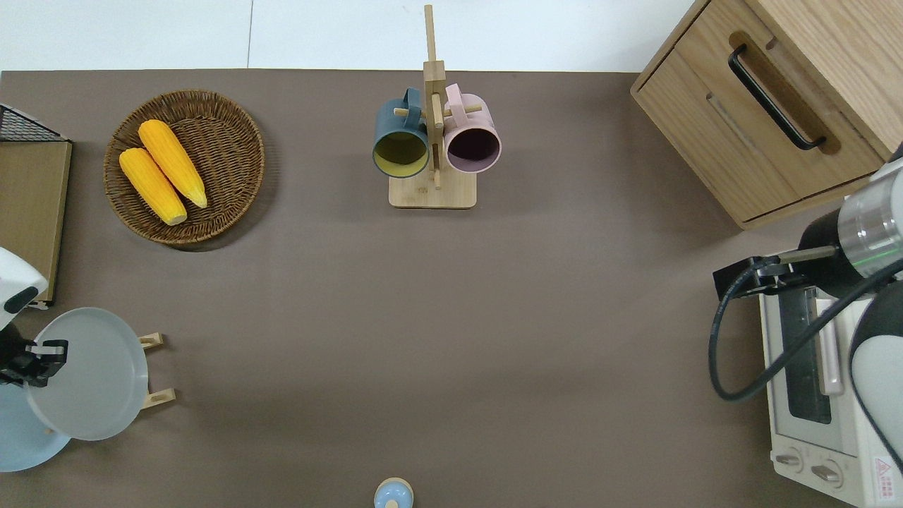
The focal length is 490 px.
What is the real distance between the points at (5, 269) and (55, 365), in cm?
14.3
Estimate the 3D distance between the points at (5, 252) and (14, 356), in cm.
11.2
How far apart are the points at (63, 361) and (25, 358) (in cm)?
3.6
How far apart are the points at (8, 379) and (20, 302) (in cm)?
16.8
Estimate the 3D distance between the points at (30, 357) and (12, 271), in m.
0.114
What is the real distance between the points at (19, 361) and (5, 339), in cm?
5.4
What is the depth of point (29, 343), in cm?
54.1
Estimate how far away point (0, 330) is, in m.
0.472
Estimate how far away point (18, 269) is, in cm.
48.6
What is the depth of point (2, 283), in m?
0.472
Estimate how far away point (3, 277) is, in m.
0.476
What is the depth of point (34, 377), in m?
0.583
